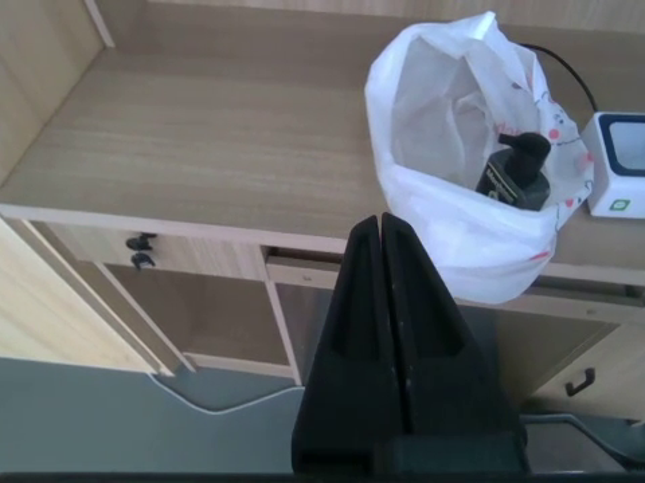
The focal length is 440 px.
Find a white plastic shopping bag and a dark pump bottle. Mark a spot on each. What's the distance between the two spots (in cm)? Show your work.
White plastic shopping bag: pixel (445, 230), depth ≈ 42.1 cm
Dark pump bottle: pixel (518, 168), depth ≈ 41.1 cm
Gap in the image plane ≈ 8.7 cm
Depth gap = 42.1 − 41.1 = 1.0 cm
Straight-line distance = √(gap in the image plane² + depth gap²) = √(8.7² + 1.0²) = 8.8 cm
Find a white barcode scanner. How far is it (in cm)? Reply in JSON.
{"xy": [641, 164], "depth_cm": 48.7}
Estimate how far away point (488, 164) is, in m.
0.443
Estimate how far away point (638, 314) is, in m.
0.584
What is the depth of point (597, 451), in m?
1.000
